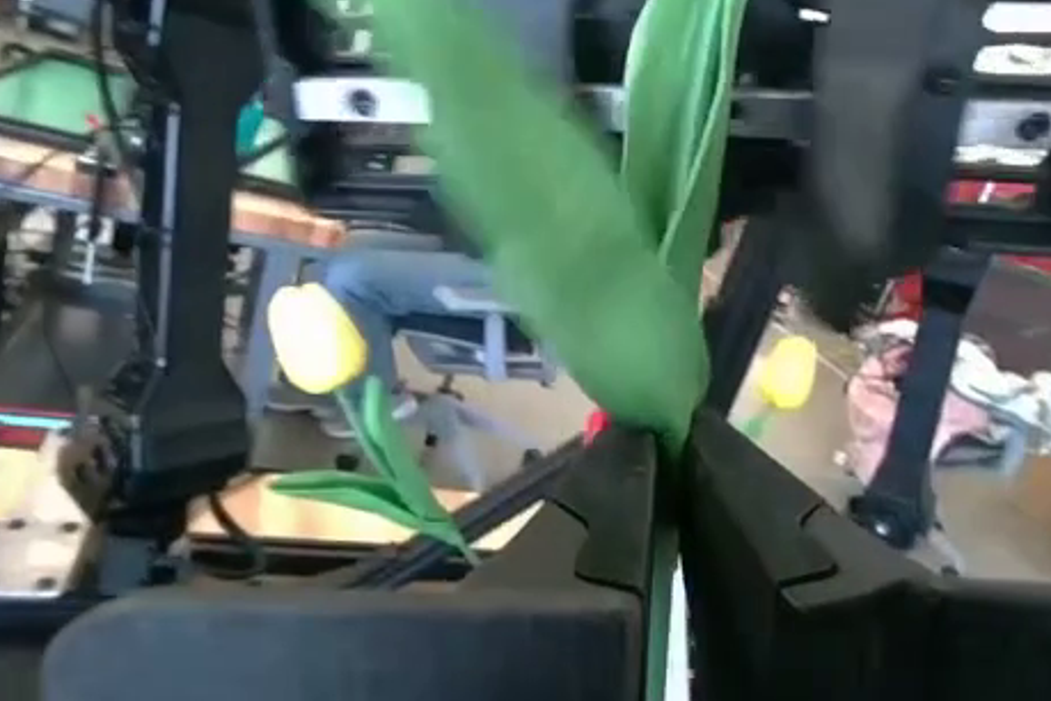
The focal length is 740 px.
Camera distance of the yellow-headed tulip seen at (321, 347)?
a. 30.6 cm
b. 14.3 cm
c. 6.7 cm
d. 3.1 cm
a
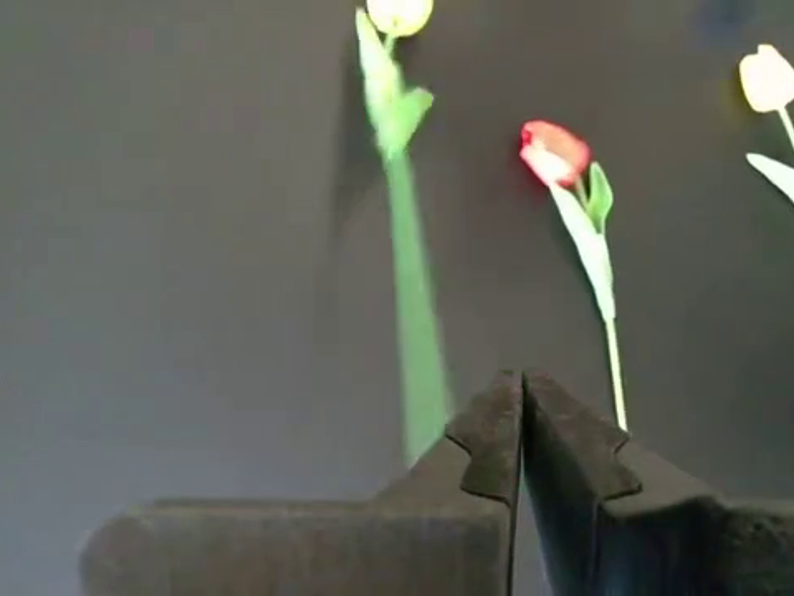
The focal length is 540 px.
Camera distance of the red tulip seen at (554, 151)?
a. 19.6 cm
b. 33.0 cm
b
